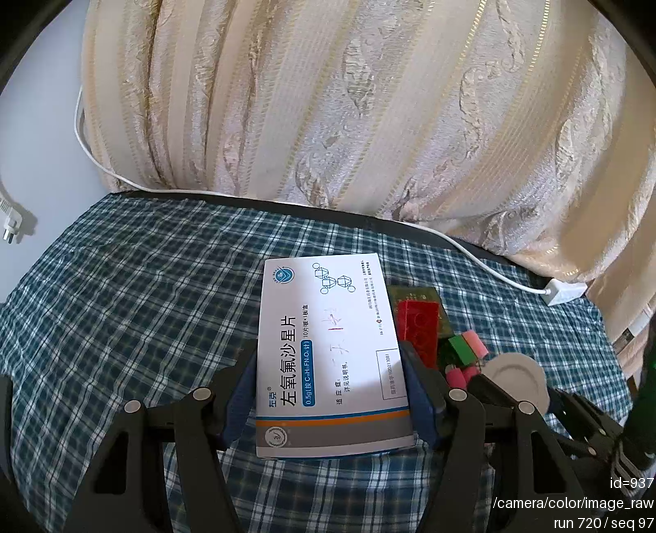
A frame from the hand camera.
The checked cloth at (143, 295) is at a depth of 23.2 centimetres.
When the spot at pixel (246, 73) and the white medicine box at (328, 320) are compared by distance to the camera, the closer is the white medicine box at (328, 320).
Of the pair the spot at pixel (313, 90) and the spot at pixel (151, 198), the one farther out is the spot at pixel (151, 198).
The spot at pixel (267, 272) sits 13.2 centimetres from the camera.
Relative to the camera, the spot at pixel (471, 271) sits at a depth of 36.2 centimetres.
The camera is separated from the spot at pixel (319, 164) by 36.3 centimetres.
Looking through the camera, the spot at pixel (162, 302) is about 23.3 centimetres away.
